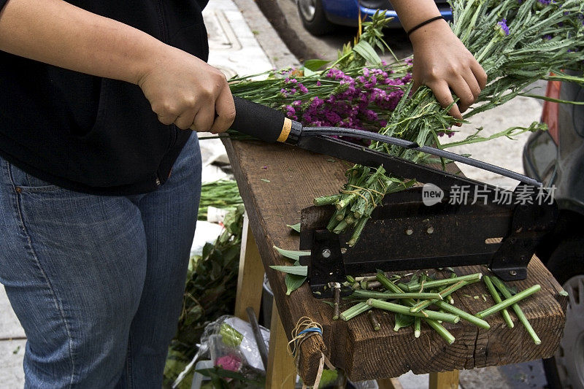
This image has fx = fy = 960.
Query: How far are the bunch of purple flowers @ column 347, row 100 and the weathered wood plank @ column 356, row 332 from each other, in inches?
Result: Looks like 21 in.
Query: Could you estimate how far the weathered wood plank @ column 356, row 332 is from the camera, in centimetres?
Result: The depth is 116 cm.
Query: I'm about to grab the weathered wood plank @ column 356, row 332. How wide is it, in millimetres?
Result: Just about 292 mm.
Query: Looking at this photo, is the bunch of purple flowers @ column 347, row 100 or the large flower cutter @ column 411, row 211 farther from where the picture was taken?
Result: The bunch of purple flowers is the more distant one.
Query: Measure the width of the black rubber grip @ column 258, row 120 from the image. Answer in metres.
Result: 0.04 m wide.
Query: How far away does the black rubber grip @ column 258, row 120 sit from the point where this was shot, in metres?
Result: 1.18 m.
